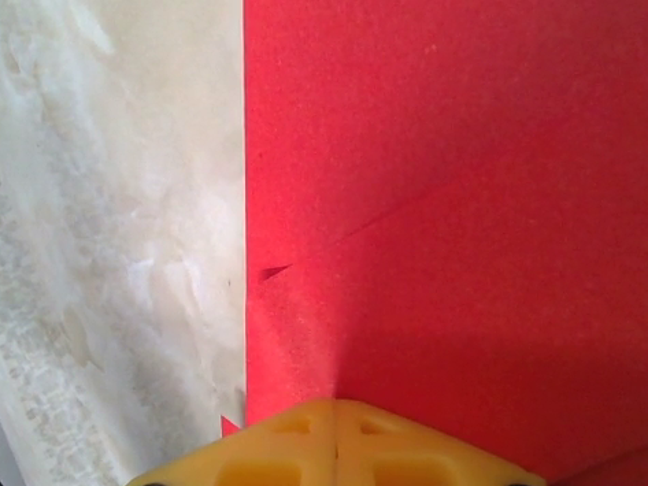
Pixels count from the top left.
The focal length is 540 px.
Query: What depth would a depth sensor at the camera report for the point at (114, 296)? Measure in m. Just the number.
Result: 0.16
Query: Depth check: which is nearer the camera, the point at (422, 418) or the point at (2, 418)?
Result: point at (422, 418)
Query: In the actual world, the red sheet at (489, 160) is how far from the point at (85, 47)? Measure in m. Just the number.
Result: 0.10
Query: Estimate the camera's range to the red sheet at (489, 160). Measure in m. Just the number.
Result: 0.06
Query: Camera distance of the point at (134, 126)? Measure in m. Just the number.
Result: 0.11
Query: Straight-line distance, the point at (585, 477) to the point at (422, 418)? Measure in m. Just the number.
Result: 0.02
Query: Between the point at (415, 278) and the point at (85, 47), which is at greater depth?
Result: point at (85, 47)
Query: Length of the straight line joining the point at (415, 278) and the point at (2, 418)? Measure in m. Just the number.
Result: 0.66
